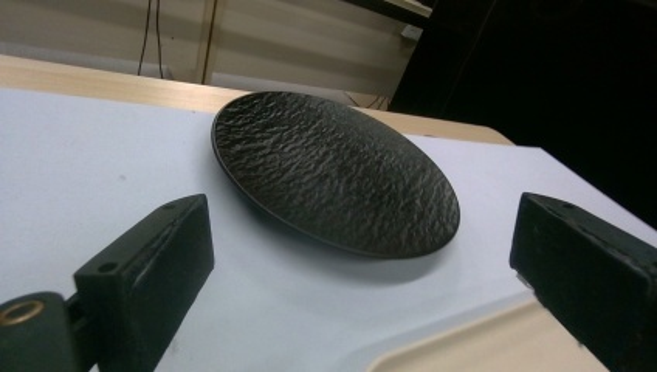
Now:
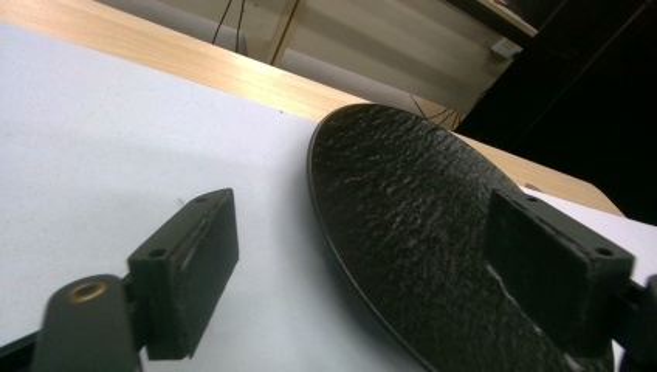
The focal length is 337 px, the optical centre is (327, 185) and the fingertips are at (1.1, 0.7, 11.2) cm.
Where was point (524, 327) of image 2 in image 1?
[398, 217]
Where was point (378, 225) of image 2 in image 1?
[277, 170]
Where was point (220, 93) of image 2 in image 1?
[138, 105]
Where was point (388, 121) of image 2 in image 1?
[281, 102]
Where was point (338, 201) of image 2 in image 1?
[240, 157]
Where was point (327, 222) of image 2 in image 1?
[233, 171]
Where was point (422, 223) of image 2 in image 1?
[315, 167]
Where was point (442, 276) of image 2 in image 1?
[331, 196]
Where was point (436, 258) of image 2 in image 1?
[326, 186]
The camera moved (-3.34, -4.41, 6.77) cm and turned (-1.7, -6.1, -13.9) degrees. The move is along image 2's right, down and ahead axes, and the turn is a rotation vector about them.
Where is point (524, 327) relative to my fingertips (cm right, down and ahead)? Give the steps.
In image 1: (398, 217)
Lens distortion: small
With the camera's turn undone = (398, 217) rotated by (1.7, 6.1, 13.9) degrees = (427, 229)
Disparity in y = 229 − 327 = -98 px
Pixels from centre = 229 − 185 = 44 px
Depth = (focal length × move down − pixels from centre × move ahead) / disparity = (337 × (-4.41) − 44 × 6.77) / (-98) = (-1486.17 − 297.88) / (-98) = -1784.05 / (-98) = 18.2 cm
Right of the camera ≈ 10.8 cm
Down from the camera ≈ 7.8 cm
From the fingertips = (right, down, depth) − fingertips = (10.8, 7.8, 18.2) − (1.1, 0.7, 11.2) = (9.7, 7.1, 7.0) cm
Would closing now pinch that exact spot? no
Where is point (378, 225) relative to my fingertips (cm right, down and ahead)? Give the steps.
In image 1: (277, 170)
Lens distortion: small
With the camera's turn undone = (277, 170) rotated by (1.7, 6.1, 13.9) degrees = (319, 153)
Disparity in y = 153 − 225 = -72 px
Pixels from centre = 153 − 185 = -32 px
Depth = (focal length × move down − pixels from centre × move ahead) / disparity = (337 × (-4.41) − (-32) × 6.77) / (-72) = (-1486.17 − (-216.64)) / (-72) = -1269.53 / (-72) = 17.6 cm
Right of the camera = (x − centre x) × depth / focal length = (378 − 327) × 17.6 / 337 = 2.7 cm
Down from the camera = (y − centre y) × depth / focal length = (225 − 185) × 17.6 / 337 = 2.1 cm
From the fingertips = (right, down, depth) − fingertips = (2.7, 2.1, 17.6) − (1.1, 0.7, 11.2) = (1.6, 1.4, 6.4) cm
Would closing now pinch that exact spot? no
